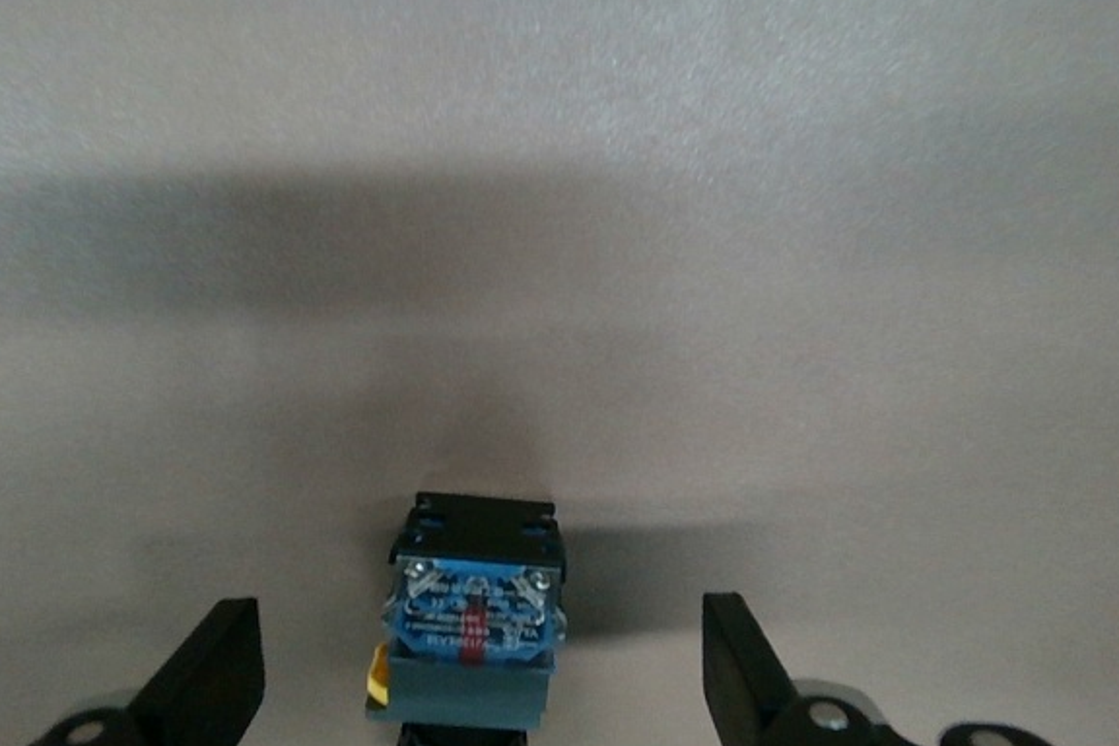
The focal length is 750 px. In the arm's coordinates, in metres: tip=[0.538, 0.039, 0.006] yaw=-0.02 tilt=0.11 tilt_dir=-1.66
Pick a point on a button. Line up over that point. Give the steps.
Button: pixel (473, 630)
Going straight down, the gripper lands at: (481, 608)
Offset right in the image ≈ 0.000 m
Offset up in the image ≈ 0.011 m (as if seen from straight overhead; perspective puts the point's pixel below the landing spot)
Image right, in the arm's axes = (cos(yaw), sin(yaw)) = (cos(-0.02), sin(-0.02)) = (1.000, -0.020)
Image up, in the arm's axes = (-sin(yaw), cos(yaw)) = (0.020, 1.000)
Move = offset right * image right + offset up * image up = 0.000 * (1.000, -0.020) + 0.011 * (0.020, 1.000) = (0.000, 0.011) m
Target = tip + move = (0.538, 0.039) + (0.000, 0.011) = (0.538, 0.050) m
Length of the move = sqrt(0.000^2 + 0.011^2) = 0.011 m
Lined up before the move (within 0.02 m)? 0.011 < 0.02, so yes
